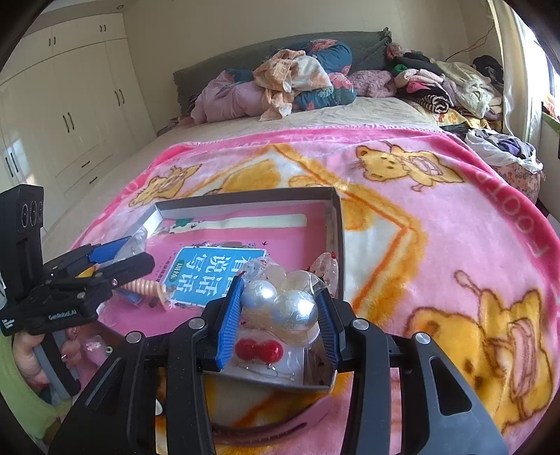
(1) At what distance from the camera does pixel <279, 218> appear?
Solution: 286 mm
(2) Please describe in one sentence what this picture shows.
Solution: A black gripper reaches over a shallow box of assorted small items resting on a pink, cartoon-patterned blanket on a bed, while another hand-held gripper is visible at the left and clothes are piled in the background.
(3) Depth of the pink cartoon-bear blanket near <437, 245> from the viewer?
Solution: 194 mm
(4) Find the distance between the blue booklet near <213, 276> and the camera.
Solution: 225 mm
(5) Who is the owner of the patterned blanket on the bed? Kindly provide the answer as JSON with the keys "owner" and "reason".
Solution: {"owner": null, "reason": "The photo does not show who owns the blanket, so this cannot be determined."}
